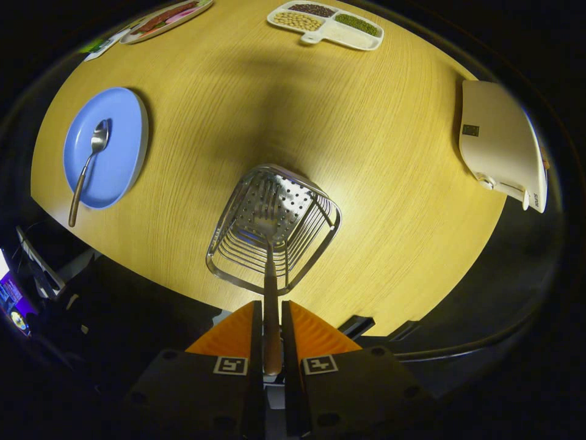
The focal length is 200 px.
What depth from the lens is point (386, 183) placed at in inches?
8.80

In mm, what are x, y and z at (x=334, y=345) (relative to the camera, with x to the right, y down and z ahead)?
(22, 70, 79)

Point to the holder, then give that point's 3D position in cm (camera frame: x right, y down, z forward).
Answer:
[273,229], at (-2.3, 1.3, 23.8)

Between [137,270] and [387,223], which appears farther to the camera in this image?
[137,270]

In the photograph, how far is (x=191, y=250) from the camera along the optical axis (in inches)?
10.17

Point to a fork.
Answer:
(271, 287)

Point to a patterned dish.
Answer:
[163, 18]

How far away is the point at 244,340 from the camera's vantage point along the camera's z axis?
0.08 meters

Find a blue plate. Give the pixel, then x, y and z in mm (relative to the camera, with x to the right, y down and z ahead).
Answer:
[121, 158], at (-240, -106, 193)

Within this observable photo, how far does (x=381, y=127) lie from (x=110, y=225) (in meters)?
0.44

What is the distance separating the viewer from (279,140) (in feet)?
0.67

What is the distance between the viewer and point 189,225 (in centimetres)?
24.3

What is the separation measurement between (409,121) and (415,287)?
309mm

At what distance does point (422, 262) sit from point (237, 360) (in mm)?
320

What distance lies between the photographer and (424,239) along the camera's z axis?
10.07 inches

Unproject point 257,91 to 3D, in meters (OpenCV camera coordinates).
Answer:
(-0.036, -0.169, 0.182)

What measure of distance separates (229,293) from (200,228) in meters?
0.13

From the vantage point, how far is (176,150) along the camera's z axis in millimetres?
205

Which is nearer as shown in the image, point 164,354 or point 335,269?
point 164,354

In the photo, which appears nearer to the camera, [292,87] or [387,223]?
[292,87]

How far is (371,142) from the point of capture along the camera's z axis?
20.5 centimetres

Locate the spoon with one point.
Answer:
(86, 168)
